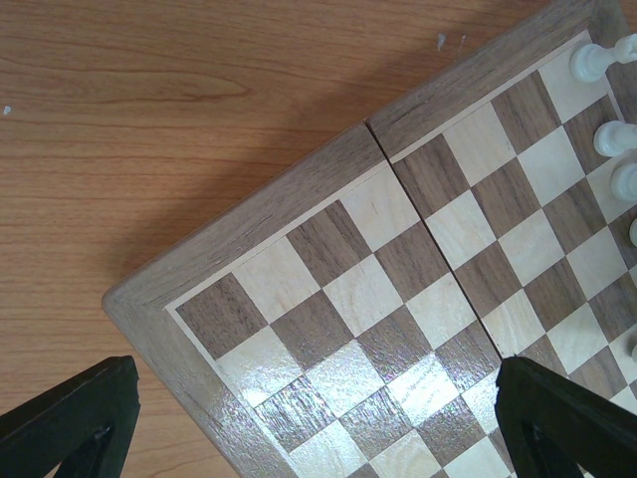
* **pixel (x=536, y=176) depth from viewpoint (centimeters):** 19.6
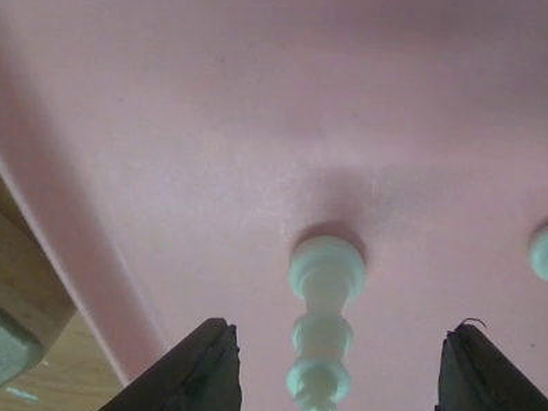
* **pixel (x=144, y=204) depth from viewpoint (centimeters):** 14.1
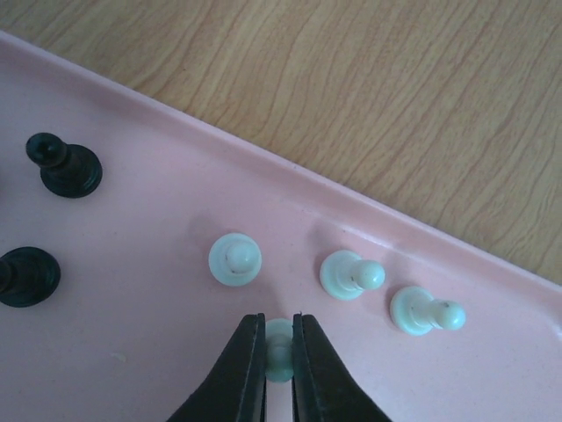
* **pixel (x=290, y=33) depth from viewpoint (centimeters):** 13.1
